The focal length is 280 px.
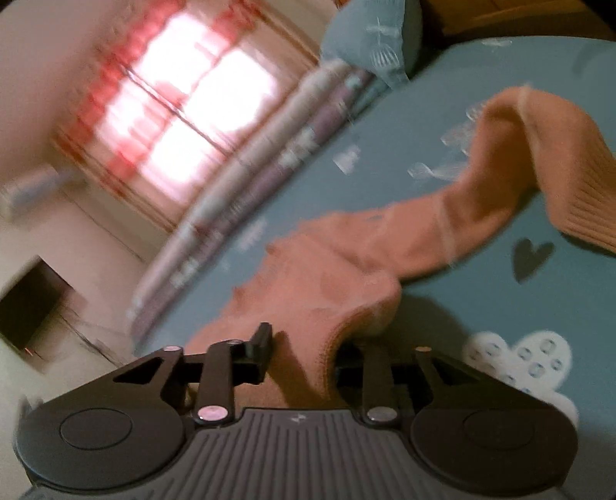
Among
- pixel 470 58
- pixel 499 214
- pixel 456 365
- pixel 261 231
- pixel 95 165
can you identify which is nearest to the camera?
pixel 456 365

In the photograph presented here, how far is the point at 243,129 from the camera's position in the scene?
2194 mm

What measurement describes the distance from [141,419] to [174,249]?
4.018 ft

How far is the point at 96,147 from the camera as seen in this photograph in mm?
2139

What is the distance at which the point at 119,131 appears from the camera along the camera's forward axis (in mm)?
2089

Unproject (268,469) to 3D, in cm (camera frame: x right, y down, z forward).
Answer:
(-0.5, 3.6, 4.1)

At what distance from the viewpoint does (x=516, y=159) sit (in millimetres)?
172

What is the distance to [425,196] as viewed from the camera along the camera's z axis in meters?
0.318

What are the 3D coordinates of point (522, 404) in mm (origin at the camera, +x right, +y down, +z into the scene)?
(55, 34, 49)

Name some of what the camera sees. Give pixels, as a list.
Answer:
- bright curtained window [185, 104]
- dark box [27, 308]
- sweater [347, 269]

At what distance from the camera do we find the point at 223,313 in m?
0.590

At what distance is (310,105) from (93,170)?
8.429 ft

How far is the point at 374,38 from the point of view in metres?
0.616

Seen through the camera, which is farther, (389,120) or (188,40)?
(188,40)

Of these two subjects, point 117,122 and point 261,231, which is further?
point 117,122

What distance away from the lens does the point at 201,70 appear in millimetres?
1874

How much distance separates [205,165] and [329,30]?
1.764 metres

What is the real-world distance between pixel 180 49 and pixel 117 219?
1.798 meters
